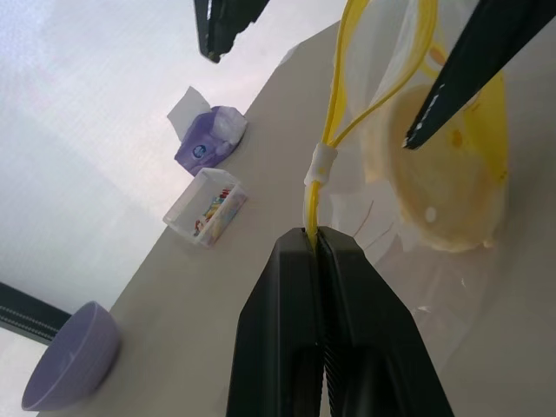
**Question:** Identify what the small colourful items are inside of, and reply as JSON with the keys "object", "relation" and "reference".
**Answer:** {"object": "small colourful items", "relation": "in", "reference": "clear plastic container"}

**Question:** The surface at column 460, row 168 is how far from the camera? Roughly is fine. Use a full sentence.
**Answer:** The z-distance from the camera to the surface at column 460, row 168 is 176 millimeters.

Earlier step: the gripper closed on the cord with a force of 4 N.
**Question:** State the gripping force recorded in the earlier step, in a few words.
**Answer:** 4 N

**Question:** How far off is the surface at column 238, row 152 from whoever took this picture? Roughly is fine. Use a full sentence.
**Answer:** Measured from the camera, the surface at column 238, row 152 is 607 millimeters away.

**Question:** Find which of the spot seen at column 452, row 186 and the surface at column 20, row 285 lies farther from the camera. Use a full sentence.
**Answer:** Of the pair the spot seen at column 452, row 186 and the surface at column 20, row 285, the one farther out is the surface at column 20, row 285.

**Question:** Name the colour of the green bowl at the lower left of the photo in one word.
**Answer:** Purple

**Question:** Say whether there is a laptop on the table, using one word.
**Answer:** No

